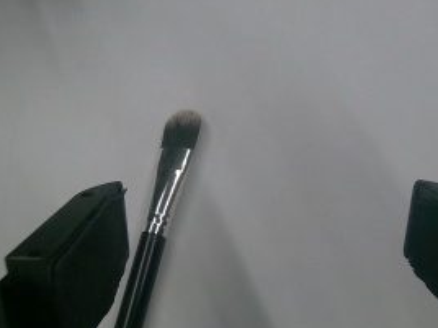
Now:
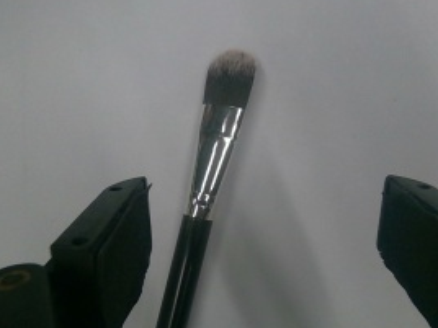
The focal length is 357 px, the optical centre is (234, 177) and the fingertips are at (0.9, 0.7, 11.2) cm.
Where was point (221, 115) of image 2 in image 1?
[174, 154]
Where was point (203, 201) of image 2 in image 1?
[158, 220]
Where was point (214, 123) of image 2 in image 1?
[169, 160]
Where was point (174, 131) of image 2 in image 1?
[136, 169]
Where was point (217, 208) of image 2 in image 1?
[170, 227]
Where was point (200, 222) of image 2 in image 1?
[156, 238]
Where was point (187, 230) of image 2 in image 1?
[143, 246]
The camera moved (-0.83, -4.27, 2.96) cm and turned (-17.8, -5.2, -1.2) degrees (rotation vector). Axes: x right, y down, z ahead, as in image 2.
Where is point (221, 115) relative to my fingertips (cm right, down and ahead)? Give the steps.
In image 1: (174, 154)
Lens distortion: small
With the camera's turn undone = (174, 154) rotated by (17.8, 5.2, 1.2) degrees = (206, 36)
Parallax in y = 36 - 115 = -79 px
Pixels from centre = 36 - 177 = -141 px
Depth = (focal length * move down - pixels from centre * move ahead) / parallax = (357 * (-4.27) - (-141) * 2.96) / (-79) = (-1524.39 - (-417.36)) / (-79) = -1107.03 / (-79) = 14.0 cm
Right of the camera = (x - centre x) * depth / focal length = (221 - 234) * 14.0 / 357 = -0.5 cm
Down from the camera = (y - centre y) * depth / focal length = (115 - 177) * 14.0 / 357 = -2.4 cm
From the fingertips = (right, down, depth) - fingertips = (-0.5, -2.4, 14.0) - (0.9, 0.7, 11.2) = (-1.4, -3.1, 2.8) cm
If I closed now, would that point be between the fingertips? no
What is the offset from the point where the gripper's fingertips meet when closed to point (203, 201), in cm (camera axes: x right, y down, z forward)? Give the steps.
In image 1: (158, 220)
Lens distortion: small
With the camera's turn undone = (158, 220) rotated by (17.8, 5.2, 1.2) degrees = (191, 107)
Parallax in y = 107 - 201 = -94 px
Pixels from centre = 107 - 177 = -70 px
Depth = (focal length * move down - pixels from centre * move ahead) / parallax = (357 * (-4.27) - (-70) * 2.96) / (-94) = (-1524.39 - (-207.2)) / (-94) = -1317.19 / (-94) = 14.0 cm
Right of the camera = (x - centre x) * depth / focal length = (203 - 234) * 14.0 / 357 = -1.2 cm
Down from the camera = (y - centre y) * depth / focal length = (201 - 177) * 14.0 / 357 = 0.9 cm
From the fingertips = (right, down, depth) - fingertips = (-1.2, 0.9, 14.0) - (0.9, 0.7, 11.2) = (-2.1, 0.2, 2.8) cm
If I closed now, would that point be between the fingertips? no
